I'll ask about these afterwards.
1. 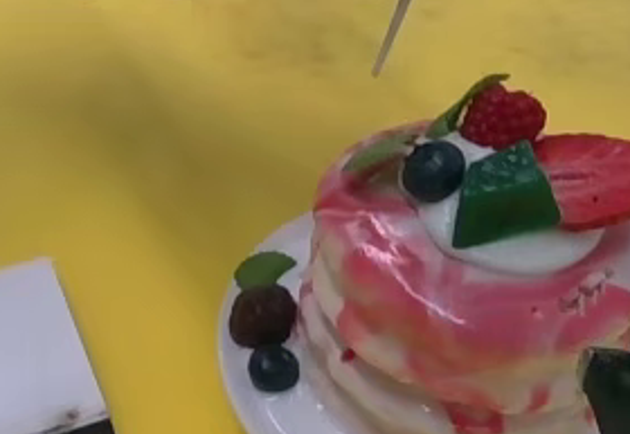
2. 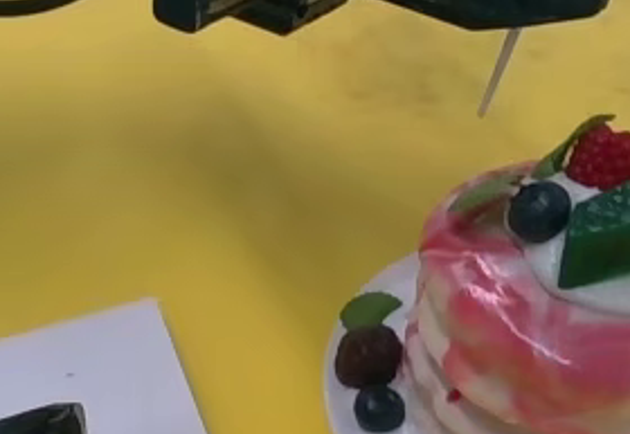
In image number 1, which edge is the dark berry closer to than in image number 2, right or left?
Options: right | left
left
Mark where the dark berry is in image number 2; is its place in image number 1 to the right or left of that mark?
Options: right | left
left
